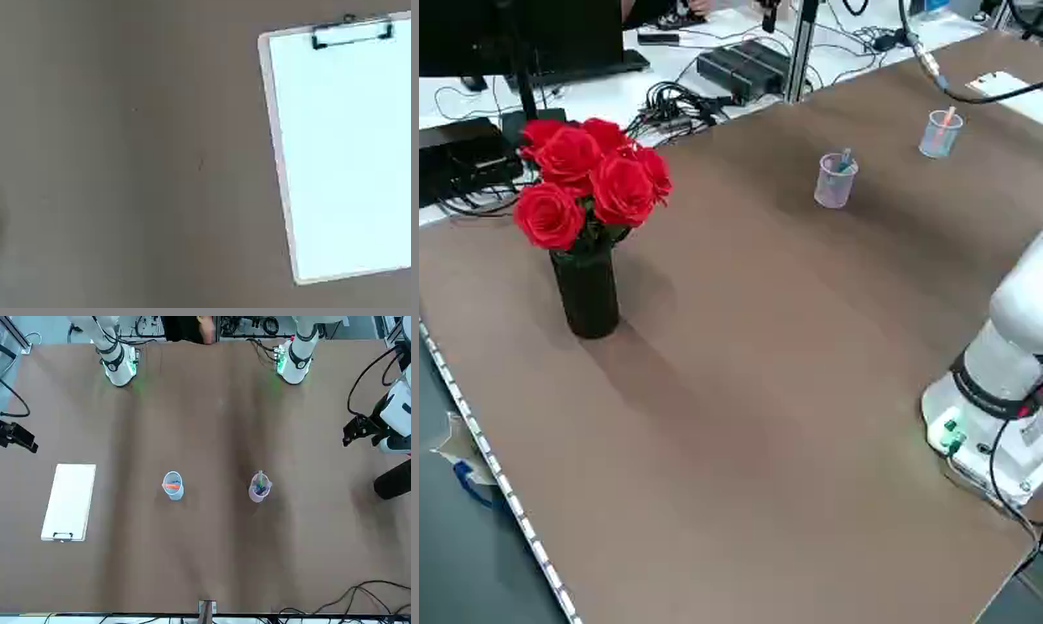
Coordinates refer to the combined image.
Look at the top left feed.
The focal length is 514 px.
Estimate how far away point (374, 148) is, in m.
0.619
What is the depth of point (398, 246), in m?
0.633
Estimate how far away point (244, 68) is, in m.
0.606
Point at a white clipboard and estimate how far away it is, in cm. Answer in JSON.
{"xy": [367, 145], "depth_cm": 61.9}
